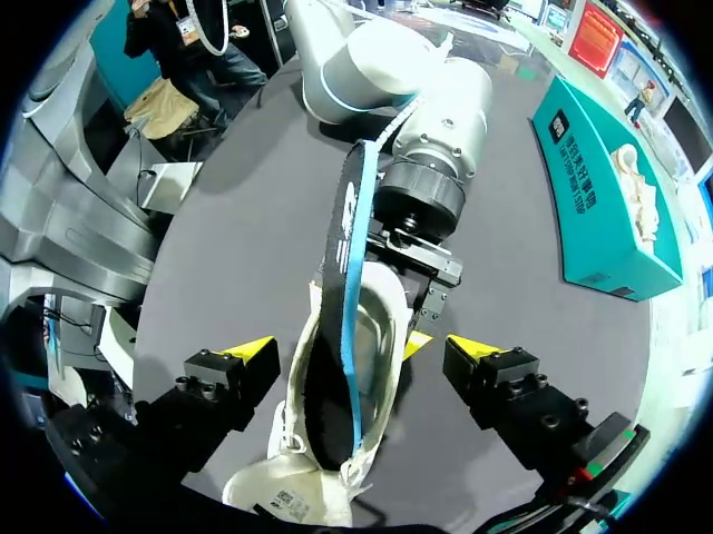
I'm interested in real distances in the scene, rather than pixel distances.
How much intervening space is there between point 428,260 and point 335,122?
241 millimetres

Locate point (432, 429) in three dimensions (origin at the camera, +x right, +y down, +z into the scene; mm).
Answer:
(79, 192, 199)

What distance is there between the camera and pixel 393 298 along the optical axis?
14.2cm

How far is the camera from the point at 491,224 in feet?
0.909

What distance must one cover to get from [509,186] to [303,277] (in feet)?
1.053

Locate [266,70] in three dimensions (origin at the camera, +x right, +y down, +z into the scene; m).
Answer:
(-0.772, -1.516, 1.370)

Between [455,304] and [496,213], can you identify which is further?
[496,213]

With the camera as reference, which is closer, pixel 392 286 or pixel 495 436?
pixel 392 286

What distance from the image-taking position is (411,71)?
19.2cm

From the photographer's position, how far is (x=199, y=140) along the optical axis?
4.778 ft

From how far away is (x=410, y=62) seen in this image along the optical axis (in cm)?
18.7

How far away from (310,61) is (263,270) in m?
0.287

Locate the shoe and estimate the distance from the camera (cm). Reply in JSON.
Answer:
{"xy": [368, 335], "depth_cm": 14.9}

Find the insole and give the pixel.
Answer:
(347,289)

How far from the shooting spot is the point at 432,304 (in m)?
0.209

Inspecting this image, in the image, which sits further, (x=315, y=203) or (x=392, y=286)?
(x=315, y=203)

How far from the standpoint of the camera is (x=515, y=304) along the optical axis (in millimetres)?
241

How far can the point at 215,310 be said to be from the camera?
10.03 inches

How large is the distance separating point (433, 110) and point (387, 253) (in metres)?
0.156
